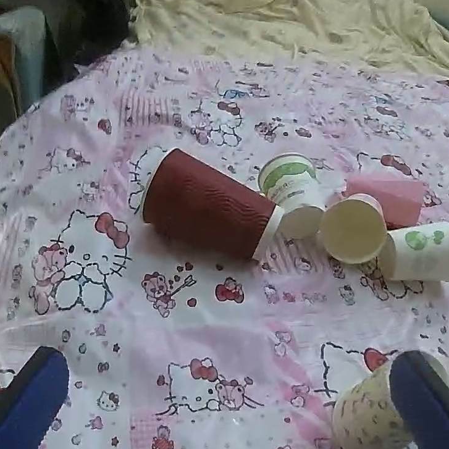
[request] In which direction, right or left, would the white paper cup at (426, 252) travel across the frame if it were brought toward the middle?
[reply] left
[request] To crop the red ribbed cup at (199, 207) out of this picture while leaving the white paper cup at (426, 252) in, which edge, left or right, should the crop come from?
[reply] left
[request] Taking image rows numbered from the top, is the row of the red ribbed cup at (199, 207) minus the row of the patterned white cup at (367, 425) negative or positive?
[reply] negative
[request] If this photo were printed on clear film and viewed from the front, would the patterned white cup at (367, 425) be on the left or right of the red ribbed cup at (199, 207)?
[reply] right
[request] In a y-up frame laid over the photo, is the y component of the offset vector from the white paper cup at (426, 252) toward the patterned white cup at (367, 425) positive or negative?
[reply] negative
